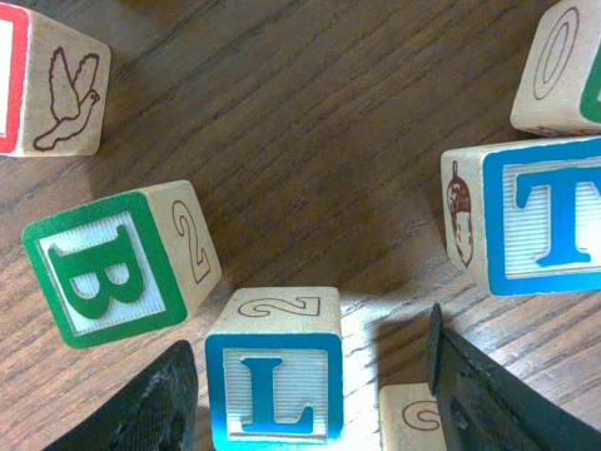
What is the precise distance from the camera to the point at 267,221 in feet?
0.371

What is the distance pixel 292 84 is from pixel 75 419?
0.120 m

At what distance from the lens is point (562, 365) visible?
115mm

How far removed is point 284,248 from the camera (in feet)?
0.375

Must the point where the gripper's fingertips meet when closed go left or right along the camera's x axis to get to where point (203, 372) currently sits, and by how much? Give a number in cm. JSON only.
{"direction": "left", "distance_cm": 3.0}

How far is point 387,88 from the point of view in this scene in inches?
4.13

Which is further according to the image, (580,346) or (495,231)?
(580,346)

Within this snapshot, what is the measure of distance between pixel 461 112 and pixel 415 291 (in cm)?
5.0

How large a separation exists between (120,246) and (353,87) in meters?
0.068

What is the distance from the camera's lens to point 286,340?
86mm

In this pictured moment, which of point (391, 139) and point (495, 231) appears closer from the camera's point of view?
point (495, 231)

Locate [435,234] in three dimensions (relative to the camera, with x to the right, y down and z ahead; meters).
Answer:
(0.037, 0.003, 0.110)

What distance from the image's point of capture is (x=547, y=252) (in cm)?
7.9

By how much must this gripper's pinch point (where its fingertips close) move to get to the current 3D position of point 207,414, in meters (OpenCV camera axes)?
(-0.029, 0.023, 0.029)

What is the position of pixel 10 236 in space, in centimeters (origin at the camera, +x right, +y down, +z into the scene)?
(-8.4, 0.3, 11.8)

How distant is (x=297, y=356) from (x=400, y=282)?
41 millimetres

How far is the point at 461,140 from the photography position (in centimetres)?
10.6

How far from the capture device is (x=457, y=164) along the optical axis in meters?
0.092

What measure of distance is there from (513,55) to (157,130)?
0.095 metres

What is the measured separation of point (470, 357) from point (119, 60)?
0.111 m

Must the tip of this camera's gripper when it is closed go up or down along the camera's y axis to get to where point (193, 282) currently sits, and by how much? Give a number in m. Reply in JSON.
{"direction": "up", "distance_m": 0.021}

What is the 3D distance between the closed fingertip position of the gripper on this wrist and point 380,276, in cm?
3.5

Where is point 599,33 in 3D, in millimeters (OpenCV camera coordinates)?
(55, -35, 73)

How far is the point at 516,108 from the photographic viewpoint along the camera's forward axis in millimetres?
100

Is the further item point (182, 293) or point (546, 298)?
point (546, 298)
